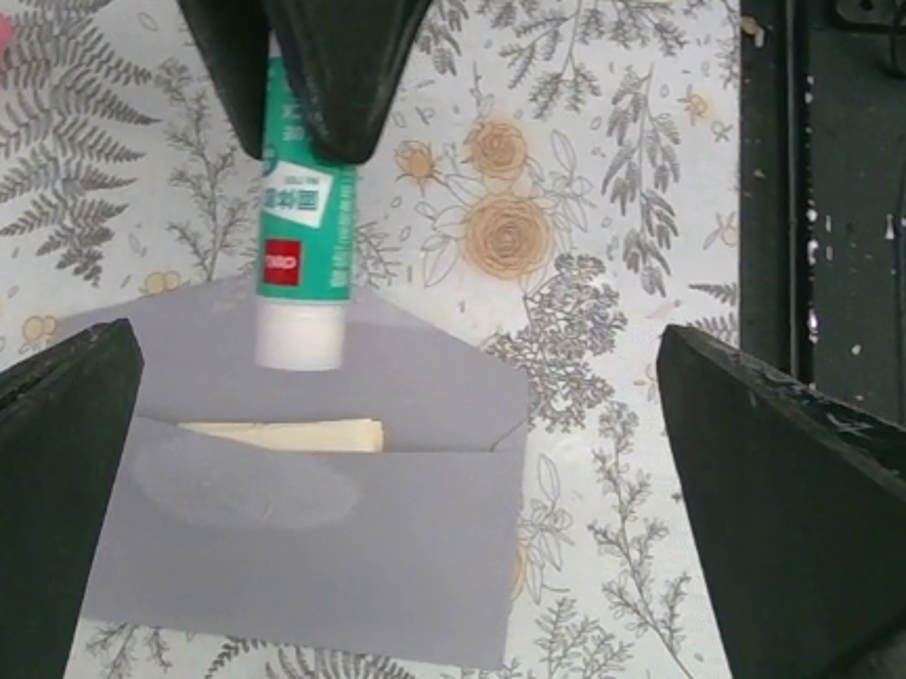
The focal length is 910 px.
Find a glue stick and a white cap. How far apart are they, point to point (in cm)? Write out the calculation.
Glue stick: at (309, 183), depth ≈ 17.3 cm
White cap: at (303, 327), depth ≈ 17.4 cm
Gap across the image ≈ 2.8 cm
Depth gap = 17.4 - 17.3 = 0.1 cm
Total distance = √(gap across the image² + depth gap²) = √(2.8² + 0.1²) = 2.8 cm
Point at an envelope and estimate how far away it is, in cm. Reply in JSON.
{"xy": [340, 550], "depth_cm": 39.8}
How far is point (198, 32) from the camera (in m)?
0.178
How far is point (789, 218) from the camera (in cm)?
42.6
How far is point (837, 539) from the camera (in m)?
0.088
